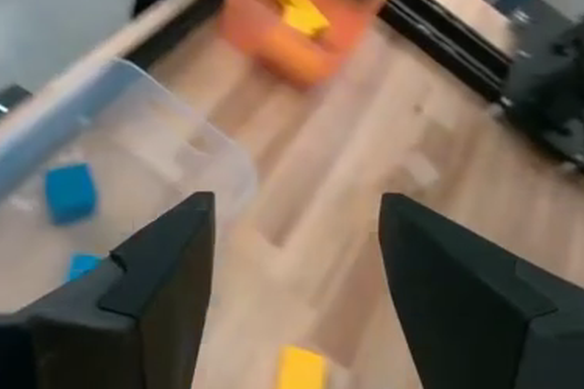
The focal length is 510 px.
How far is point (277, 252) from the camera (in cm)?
40.2
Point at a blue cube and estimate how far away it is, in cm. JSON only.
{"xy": [72, 193], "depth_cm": 32.9}
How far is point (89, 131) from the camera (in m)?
0.391
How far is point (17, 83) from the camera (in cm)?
135.5
